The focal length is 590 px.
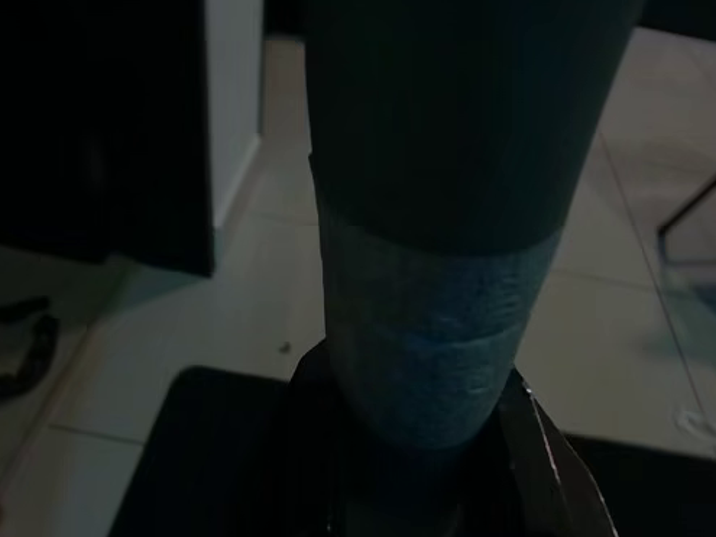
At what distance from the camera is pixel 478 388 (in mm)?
63

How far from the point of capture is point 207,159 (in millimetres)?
876

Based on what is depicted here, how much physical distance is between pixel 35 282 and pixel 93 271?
87 millimetres

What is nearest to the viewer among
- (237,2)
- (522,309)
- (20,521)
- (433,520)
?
(522,309)

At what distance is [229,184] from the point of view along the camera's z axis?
3.338ft

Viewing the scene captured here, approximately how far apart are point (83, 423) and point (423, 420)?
85.7 centimetres

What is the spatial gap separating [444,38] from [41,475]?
87.0 centimetres

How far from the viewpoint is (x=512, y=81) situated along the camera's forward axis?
4.4cm

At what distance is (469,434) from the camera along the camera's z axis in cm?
7.0

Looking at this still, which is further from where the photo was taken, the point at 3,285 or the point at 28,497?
the point at 3,285

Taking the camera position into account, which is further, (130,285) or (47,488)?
(130,285)

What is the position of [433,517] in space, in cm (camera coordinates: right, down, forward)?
(1.1, 3.5, 8.1)

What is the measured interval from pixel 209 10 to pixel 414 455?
0.830 metres

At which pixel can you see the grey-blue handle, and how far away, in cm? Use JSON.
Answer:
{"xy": [439, 339], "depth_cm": 5.6}

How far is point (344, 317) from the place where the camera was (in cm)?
6.2

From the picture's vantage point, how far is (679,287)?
123.0 centimetres

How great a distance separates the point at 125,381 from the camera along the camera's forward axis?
0.853 metres

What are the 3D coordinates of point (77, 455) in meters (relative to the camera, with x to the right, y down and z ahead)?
(-0.373, 0.248, 0.775)
